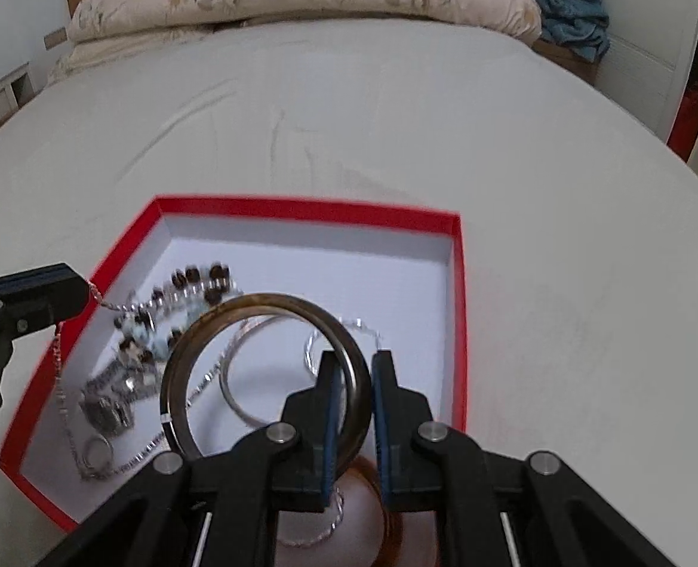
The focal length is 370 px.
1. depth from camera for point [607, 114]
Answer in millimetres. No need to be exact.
Roughly 421 millimetres.
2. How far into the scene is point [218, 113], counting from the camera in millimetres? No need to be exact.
About 404 millimetres.
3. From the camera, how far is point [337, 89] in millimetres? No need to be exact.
I'd estimate 433 millimetres.
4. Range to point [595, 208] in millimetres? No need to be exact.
About 259 millimetres.
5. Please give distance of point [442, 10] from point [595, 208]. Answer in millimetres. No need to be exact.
That's roughly 881 millimetres.
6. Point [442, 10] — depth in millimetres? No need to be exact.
Point [442, 10] sits about 793 millimetres away.
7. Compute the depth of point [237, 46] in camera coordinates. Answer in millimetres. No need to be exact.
It's about 694 millimetres away.
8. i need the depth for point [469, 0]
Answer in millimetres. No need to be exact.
Depth: 759 millimetres.
